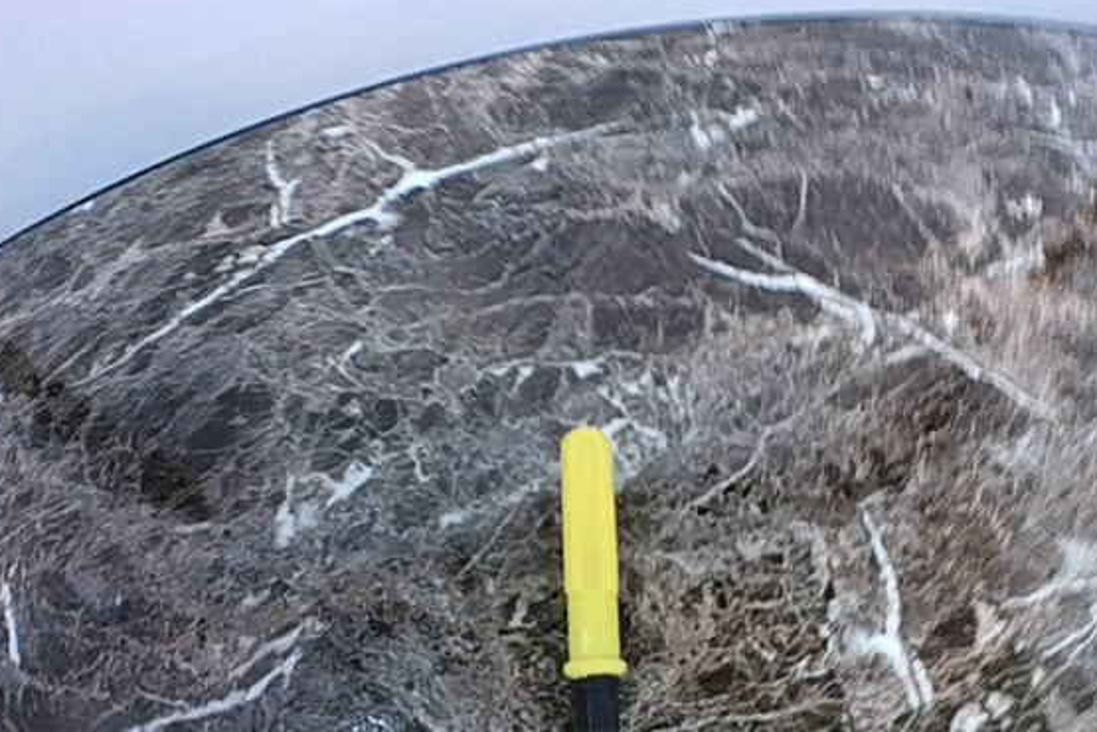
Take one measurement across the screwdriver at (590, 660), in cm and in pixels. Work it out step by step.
Real size ~ 1.6 cm
Opposite edges: (568, 661), (621, 660)
Size in pixels = sqrt((621 - 568)**2 + (661 - 660)**2) = 53 px
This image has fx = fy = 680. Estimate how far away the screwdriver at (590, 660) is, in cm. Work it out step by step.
Depth = focal length * real size / size in pixels = 680 * 1.6 / 53 = 20.5 cm
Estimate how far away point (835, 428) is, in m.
0.233
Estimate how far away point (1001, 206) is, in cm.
27.0
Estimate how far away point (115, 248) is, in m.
0.299
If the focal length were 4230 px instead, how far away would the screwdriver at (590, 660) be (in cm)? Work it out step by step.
Depth = focal length * real size / size in pixels = 4230 * 1.6 / 53 = 127.7 cm
